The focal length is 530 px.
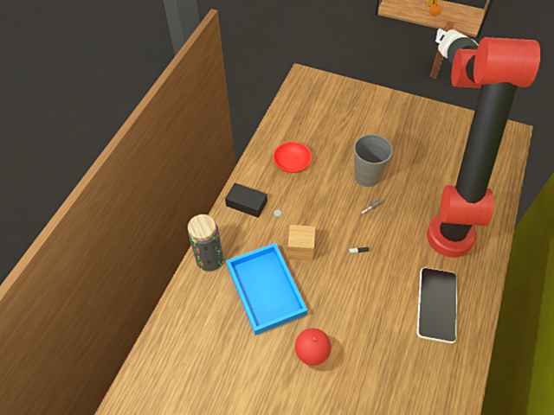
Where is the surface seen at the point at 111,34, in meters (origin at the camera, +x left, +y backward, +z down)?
(0.855, -2.733, -0.895)

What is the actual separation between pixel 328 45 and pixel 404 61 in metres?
0.39

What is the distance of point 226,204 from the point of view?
1.24m

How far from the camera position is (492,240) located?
3.910 ft

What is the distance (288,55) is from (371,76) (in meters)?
0.42

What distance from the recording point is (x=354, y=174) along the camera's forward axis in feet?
4.21

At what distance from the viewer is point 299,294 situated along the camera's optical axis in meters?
1.09

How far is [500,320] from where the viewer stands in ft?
5.04

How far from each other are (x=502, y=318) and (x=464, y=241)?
1.662 feet

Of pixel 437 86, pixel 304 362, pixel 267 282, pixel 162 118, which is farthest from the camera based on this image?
pixel 437 86

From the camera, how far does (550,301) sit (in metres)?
1.17

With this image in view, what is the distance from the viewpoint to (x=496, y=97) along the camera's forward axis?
92.7cm

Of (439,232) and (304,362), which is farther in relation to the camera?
(439,232)

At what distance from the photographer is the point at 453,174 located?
1.30 metres

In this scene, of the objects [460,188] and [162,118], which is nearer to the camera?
[460,188]

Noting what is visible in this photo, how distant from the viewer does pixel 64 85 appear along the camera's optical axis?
2.52 meters

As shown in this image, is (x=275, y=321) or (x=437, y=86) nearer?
(x=275, y=321)

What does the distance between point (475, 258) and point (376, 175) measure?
0.936 feet

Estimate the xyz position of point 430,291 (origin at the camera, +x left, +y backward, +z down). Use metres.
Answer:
(-0.323, -1.114, 0.178)

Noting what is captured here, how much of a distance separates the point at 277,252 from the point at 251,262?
0.06 meters

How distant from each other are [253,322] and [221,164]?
95.6cm

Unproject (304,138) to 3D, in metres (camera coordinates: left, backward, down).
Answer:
(-0.070, -1.366, -0.177)

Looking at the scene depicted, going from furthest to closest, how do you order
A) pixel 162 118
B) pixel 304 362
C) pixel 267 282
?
pixel 162 118, pixel 267 282, pixel 304 362
